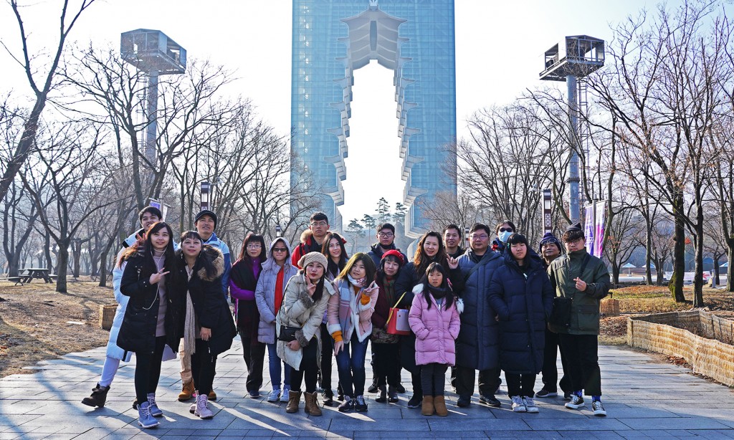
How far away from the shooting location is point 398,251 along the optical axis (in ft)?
19.2

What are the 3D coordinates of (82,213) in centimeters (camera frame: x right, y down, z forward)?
(-1928, -46, 3916)

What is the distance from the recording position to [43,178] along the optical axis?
27734 mm

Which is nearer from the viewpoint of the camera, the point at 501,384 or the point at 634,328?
the point at 501,384

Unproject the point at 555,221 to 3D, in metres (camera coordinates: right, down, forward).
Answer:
(9.32, 0.05, 28.59)

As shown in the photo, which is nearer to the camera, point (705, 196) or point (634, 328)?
point (634, 328)

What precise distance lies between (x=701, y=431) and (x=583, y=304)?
4.34 ft

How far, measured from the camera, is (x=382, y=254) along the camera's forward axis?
6664 mm

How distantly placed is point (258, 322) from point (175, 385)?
4.28 ft

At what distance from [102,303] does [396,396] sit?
14.9 m

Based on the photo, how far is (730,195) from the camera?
64.5ft

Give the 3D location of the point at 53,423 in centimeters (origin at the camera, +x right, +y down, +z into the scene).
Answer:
(-249, 162, 458)

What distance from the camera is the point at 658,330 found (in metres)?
9.32

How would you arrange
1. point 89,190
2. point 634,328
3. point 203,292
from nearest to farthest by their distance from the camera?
point 203,292 → point 634,328 → point 89,190

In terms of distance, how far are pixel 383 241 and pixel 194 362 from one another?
2.42 meters

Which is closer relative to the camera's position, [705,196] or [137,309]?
[137,309]

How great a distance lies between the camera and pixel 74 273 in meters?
37.8

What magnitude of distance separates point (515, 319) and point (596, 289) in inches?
30.0

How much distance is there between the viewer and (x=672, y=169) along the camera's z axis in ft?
42.5

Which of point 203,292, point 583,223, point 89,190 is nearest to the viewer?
point 203,292

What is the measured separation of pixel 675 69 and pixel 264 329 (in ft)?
36.5

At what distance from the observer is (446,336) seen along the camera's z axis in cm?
511

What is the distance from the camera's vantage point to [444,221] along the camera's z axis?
4231cm
